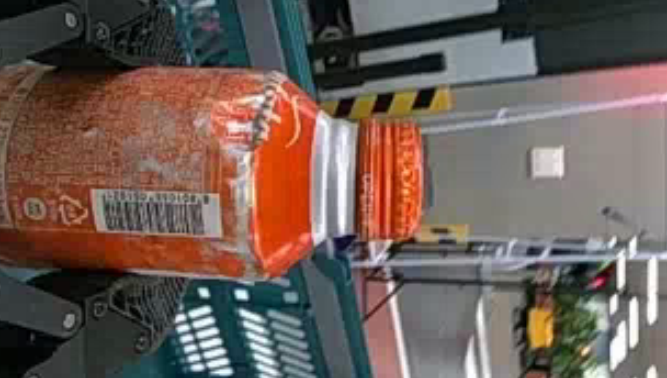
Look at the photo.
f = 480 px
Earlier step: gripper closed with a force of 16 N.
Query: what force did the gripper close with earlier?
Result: 16 N
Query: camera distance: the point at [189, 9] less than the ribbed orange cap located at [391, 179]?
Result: Nope.
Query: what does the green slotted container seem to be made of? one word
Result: Plastic
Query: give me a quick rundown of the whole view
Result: A gripper is holding an orange bottle-shaped container with a screw cap, a printed label and a barcode. Green slotted plastic crates or baskets are behind it. Farther back there are black-and-yellow striped markings, a plain grey surface and some plants.
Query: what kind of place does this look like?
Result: It looks like a large indoor space with a grey floor or wall and some greenery in the background.
